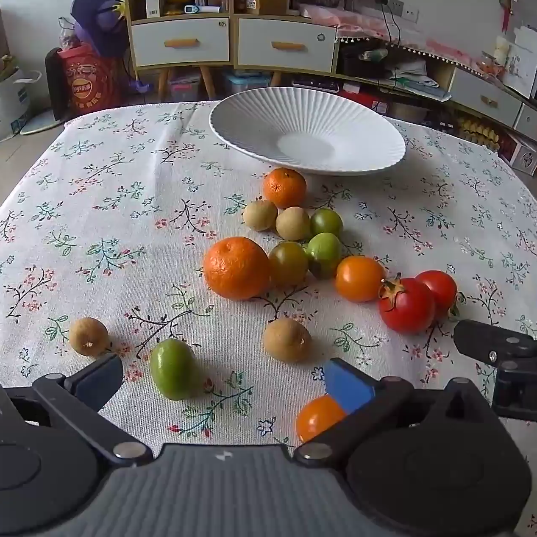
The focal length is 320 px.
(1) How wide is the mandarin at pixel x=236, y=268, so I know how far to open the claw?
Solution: around 4.2 cm
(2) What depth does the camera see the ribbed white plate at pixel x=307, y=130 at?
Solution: around 34.0 cm
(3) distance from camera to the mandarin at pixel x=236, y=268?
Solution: around 19.1 cm
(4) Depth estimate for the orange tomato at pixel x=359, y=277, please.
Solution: around 19.5 cm
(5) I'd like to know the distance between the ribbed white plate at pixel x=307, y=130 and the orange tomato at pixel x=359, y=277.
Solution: around 23.2 cm
